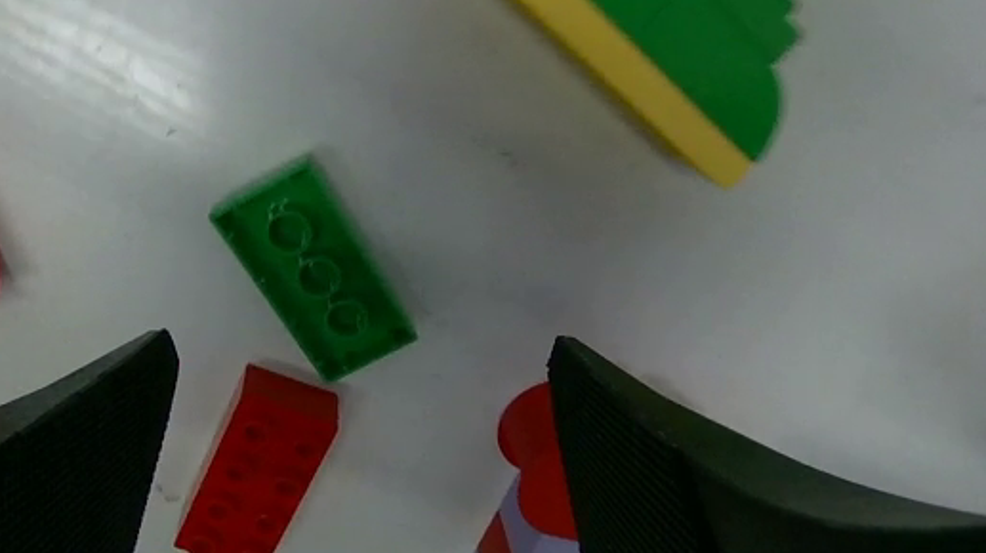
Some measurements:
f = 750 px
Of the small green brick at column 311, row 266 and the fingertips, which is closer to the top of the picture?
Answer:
The small green brick at column 311, row 266
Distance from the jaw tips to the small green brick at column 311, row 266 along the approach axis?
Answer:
2.0 inches
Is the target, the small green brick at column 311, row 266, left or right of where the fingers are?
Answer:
Left
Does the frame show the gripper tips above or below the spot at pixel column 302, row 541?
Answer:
Above
